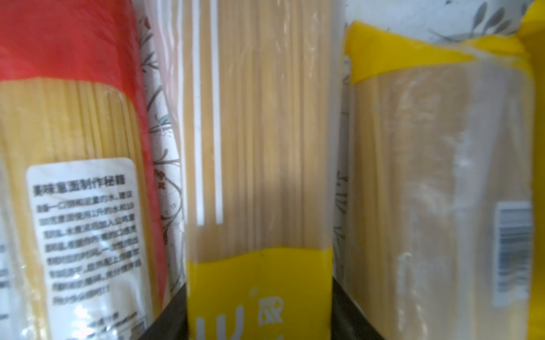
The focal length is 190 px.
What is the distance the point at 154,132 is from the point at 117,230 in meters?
0.047

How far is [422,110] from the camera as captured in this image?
0.226 feet

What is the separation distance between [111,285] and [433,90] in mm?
138

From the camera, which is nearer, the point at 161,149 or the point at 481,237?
the point at 481,237

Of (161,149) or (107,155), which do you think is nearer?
(107,155)

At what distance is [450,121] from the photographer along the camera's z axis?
6.7 cm

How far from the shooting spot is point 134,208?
3.19 inches

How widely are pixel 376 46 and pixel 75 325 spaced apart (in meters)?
0.150

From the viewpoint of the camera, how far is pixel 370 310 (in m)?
0.078

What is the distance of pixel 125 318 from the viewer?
0.075 metres

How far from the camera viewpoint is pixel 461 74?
0.065 m

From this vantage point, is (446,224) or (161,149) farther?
(161,149)

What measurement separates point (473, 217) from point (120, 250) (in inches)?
5.38

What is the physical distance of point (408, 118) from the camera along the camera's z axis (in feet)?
0.232

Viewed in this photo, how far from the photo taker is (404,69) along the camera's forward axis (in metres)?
0.069

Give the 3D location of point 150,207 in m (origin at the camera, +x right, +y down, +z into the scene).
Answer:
(-0.052, 0.019, 0.089)

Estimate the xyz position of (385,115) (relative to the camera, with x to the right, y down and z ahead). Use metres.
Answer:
(0.048, -0.018, 0.074)
